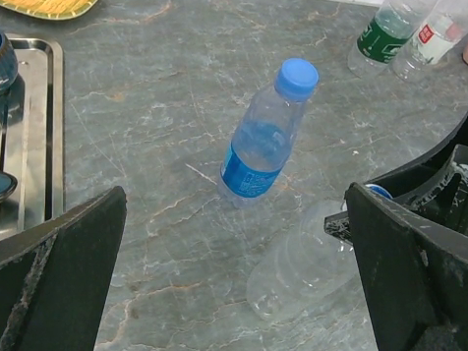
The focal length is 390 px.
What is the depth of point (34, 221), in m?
0.41
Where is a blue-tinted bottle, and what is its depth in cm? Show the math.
Location: (264, 137)
Opposite edges: (242, 119), (292, 144)
Span in the image = √((292 - 242)² + (144 - 119)²) = 56 px
Actual span ≈ 5.3 cm
Depth = focal length · actual span / span in the image = 390 · 5.3 / 56 = 36.9 cm
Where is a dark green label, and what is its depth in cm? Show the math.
Location: (378, 45)
Opposite edges: (365, 30), (395, 52)
Span in the image = √((395 - 365)² + (52 - 30)²) = 37 px
Actual span ≈ 5.8 cm
Depth = focal length · actual span / span in the image = 390 · 5.8 / 37 = 61.1 cm
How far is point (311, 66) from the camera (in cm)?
31.7
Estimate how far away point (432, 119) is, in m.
0.65
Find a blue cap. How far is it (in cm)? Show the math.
Location: (297, 78)
Opposite edges: (287, 98), (306, 60)
Span in the image = √((306 - 287)² + (98 - 60)²) = 42 px
Actual span ≈ 3.6 cm
Depth = focal length · actual span / span in the image = 390 · 3.6 / 42 = 33.4 cm
